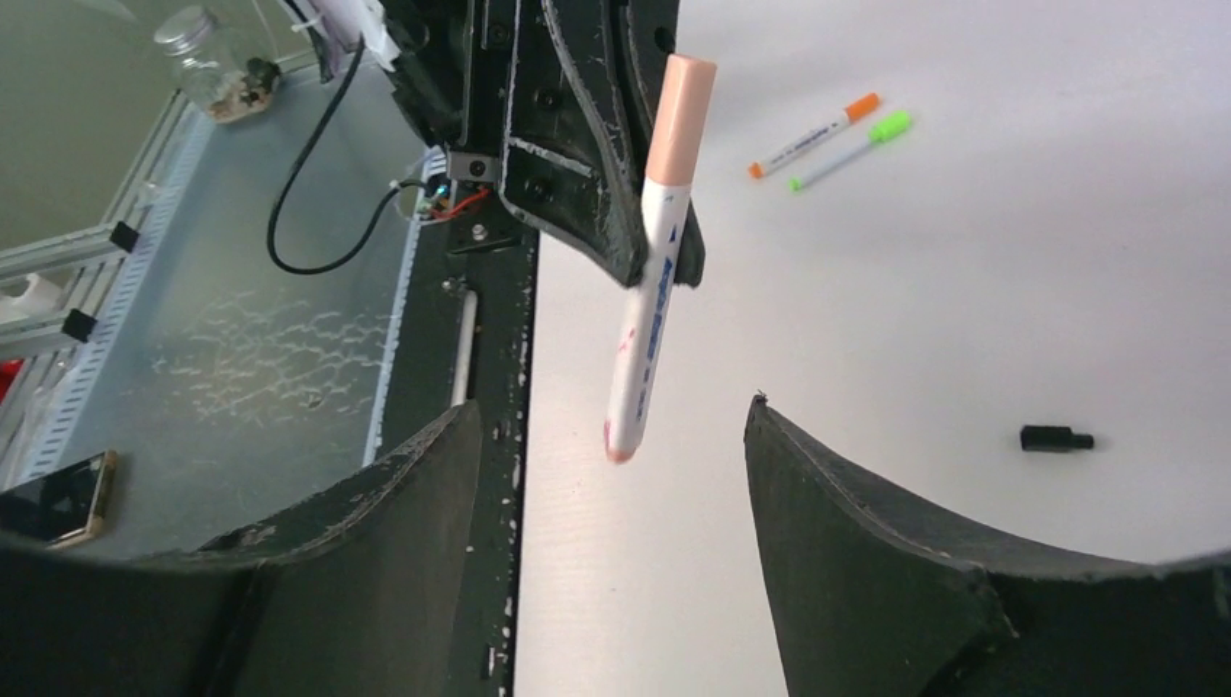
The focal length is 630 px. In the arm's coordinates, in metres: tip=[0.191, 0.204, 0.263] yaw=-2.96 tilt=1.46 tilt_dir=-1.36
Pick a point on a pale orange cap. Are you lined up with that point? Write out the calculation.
Pale orange cap: at (690, 73)
Where the gripper would land if lowered straight down: (731, 605)
Gap right in the picture ≈ 0.029 m, ignoring height (the point only appears left of the landing spot because of the viewpoint)
Gap up in the picture ≈ 0.071 m
Picture right, in the arm's axes = (cos(yaw), sin(yaw)) = (cos(-2.96), sin(-2.96)) = (-0.984, -0.181)
Picture up, in the arm's axes = (-sin(yaw), cos(yaw)) = (0.181, -0.984)
Move = gap right × picture right + gap up × picture up = 0.029 × (-0.984, -0.181) + 0.071 × (0.181, -0.984) = (-0.016, -0.075) m
New position = tip + move = (0.191, 0.204) + (-0.016, -0.075) = (0.175, 0.129) m
Length of the move = √((-0.016)² + (-0.075)²) = 0.077 m
Lined up (within 0.02 m)? 0.077 ≥ 0.02, so no
